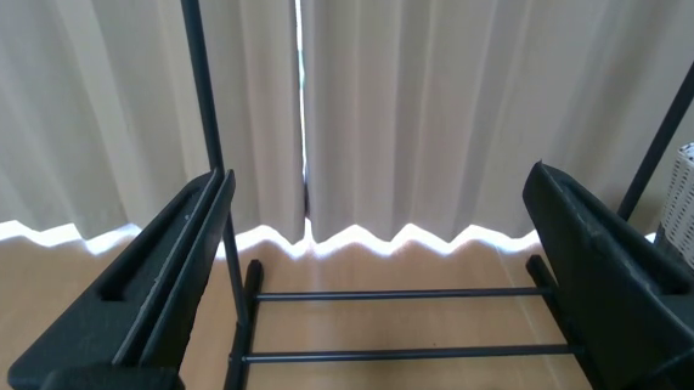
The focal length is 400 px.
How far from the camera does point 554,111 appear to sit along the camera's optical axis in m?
0.877

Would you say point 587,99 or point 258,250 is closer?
point 587,99

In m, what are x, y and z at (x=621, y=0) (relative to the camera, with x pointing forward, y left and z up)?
(0.739, -0.514, 0.365)

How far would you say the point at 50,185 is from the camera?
1.027m

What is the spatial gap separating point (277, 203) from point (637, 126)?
0.871 m

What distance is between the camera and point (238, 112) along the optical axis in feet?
2.986

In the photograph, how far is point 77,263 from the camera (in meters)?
1.048

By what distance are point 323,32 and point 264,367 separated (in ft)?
2.272

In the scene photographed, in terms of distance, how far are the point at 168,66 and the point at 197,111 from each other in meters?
0.107

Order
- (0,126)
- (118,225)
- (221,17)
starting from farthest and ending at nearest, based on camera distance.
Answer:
1. (118,225)
2. (0,126)
3. (221,17)

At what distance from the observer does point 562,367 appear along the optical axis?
829 millimetres

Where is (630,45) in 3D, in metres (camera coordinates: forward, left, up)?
(0.793, -0.569, 0.301)

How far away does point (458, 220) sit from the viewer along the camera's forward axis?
1.052 metres

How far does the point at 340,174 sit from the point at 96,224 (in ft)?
2.305

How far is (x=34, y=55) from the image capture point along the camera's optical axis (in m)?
0.835

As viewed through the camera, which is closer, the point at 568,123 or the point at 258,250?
the point at 568,123

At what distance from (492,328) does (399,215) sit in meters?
0.353

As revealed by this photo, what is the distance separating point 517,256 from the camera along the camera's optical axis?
109.2cm

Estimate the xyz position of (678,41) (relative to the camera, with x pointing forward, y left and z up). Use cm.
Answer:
(78.5, -65.9, 30.5)

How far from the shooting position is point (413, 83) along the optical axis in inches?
33.56

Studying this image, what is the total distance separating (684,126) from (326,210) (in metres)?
0.863

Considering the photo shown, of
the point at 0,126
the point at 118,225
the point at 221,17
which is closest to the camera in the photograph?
the point at 221,17

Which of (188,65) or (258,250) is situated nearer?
(188,65)
